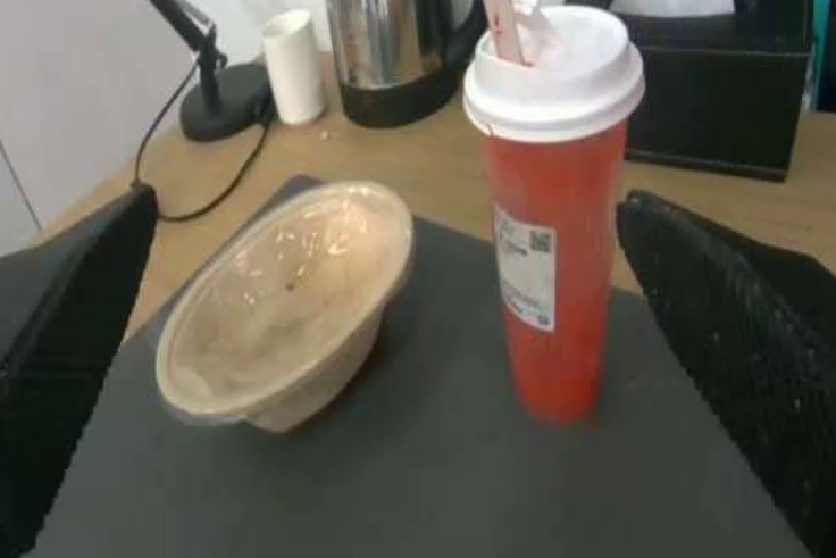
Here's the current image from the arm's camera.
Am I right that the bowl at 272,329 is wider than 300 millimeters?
No
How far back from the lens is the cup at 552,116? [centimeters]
It's roughly 25.6 centimeters from the lens.
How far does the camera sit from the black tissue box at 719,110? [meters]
The camera is 0.466 meters from the black tissue box at 719,110.
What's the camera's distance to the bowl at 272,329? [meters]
Its depth is about 0.448 meters.
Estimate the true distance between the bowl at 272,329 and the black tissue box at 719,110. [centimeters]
Just about 40.1 centimeters.
